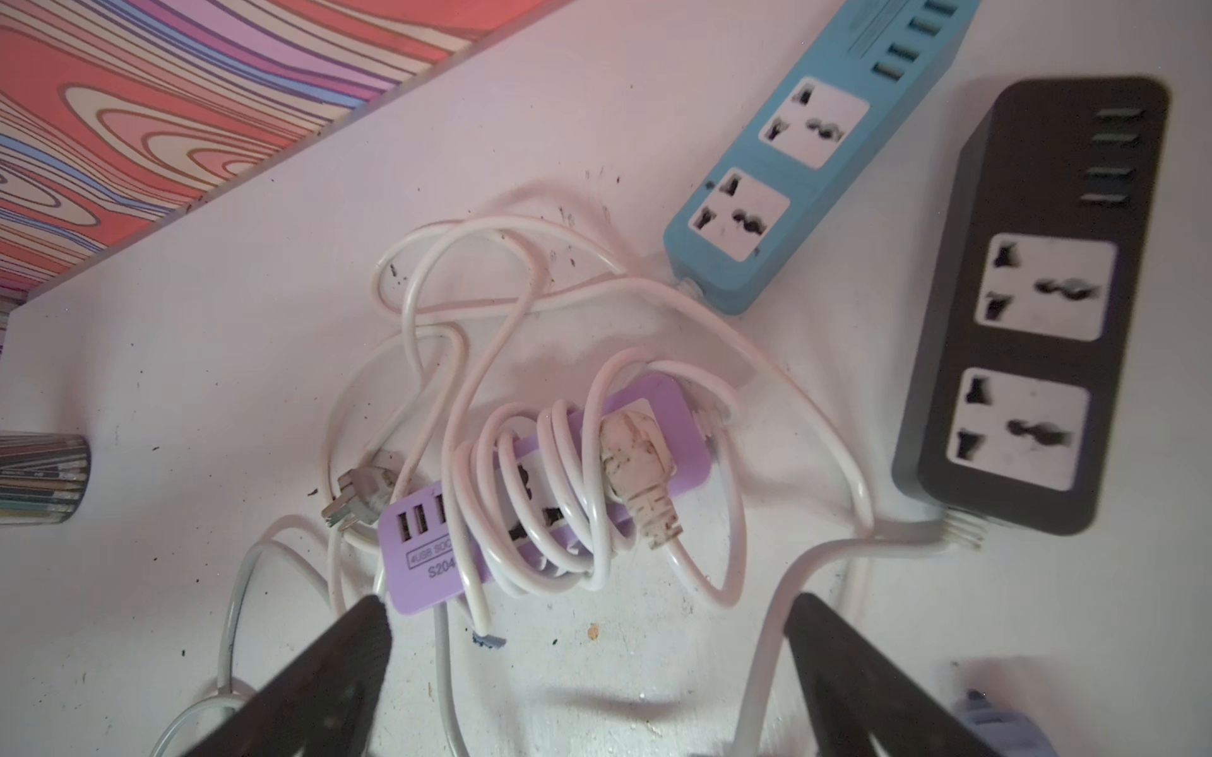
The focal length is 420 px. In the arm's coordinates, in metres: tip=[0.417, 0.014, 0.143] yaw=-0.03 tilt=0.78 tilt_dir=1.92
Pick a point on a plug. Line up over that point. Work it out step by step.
Plug: at (637, 471)
Going straight down, the gripper lands at: (677, 550)
Offset right in the image ~ -0.002 m
Offset up in the image ~ 0.033 m
Image right, in the arm's axes = (cos(yaw), sin(yaw)) = (cos(-0.03), sin(-0.03)) = (1.000, -0.030)
Image up, in the arm's axes = (-sin(yaw), cos(yaw)) = (0.030, 1.000)
Move = offset right * image right + offset up * image up = -0.002 * (1.000, -0.030) + 0.033 * (0.030, 1.000) = (-0.001, 0.033) m
New position = tip + move = (0.417, 0.014) + (-0.001, 0.033) = (0.416, 0.047) m
Length of the move = sqrt((-0.001)**2 + 0.033**2) = 0.033 m
Already lined up (within 0.02 m)? 0.033 >= 0.02, so no
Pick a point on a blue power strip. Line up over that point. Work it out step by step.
Blue power strip: at (881, 53)
Going straight down, the gripper lands at: (677, 550)
Offset right in the image ~ 0.112 m
Offset up in the image ~ 0.216 m
Image right, in the arm's axes = (cos(yaw), sin(yaw)) = (cos(-0.03), sin(-0.03)) = (1.000, -0.030)
Image up, in the arm's axes = (-sin(yaw), cos(yaw)) = (0.030, 1.000)
Move = offset right * image right + offset up * image up = 0.112 * (1.000, -0.030) + 0.216 * (0.030, 1.000) = (0.118, 0.213) m
New position = tip + move = (0.417, 0.014) + (0.118, 0.213) = (0.535, 0.227) m
Length of the move = sqrt(0.118**2 + 0.213**2) = 0.244 m
Already lined up (within 0.02 m)? 0.244 >= 0.02, so no
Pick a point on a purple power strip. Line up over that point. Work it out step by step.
Purple power strip: at (414, 534)
Going straight down, the gripper lands at: (677, 550)
Offset right in the image ~ -0.119 m
Offset up in the image ~ 0.006 m
Image right, in the arm's axes = (cos(yaw), sin(yaw)) = (cos(-0.03), sin(-0.03)) = (1.000, -0.030)
Image up, in the arm's axes = (-sin(yaw), cos(yaw)) = (0.030, 1.000)
Move = offset right * image right + offset up * image up = -0.119 * (1.000, -0.030) + 0.006 * (0.030, 1.000) = (-0.119, 0.010) m
New position = tip + move = (0.417, 0.014) + (-0.119, 0.010) = (0.298, 0.024) m
Length of the move = sqrt((-0.119)**2 + 0.010**2) = 0.119 m
Already lined up (within 0.02 m)? 0.119 >= 0.02, so no
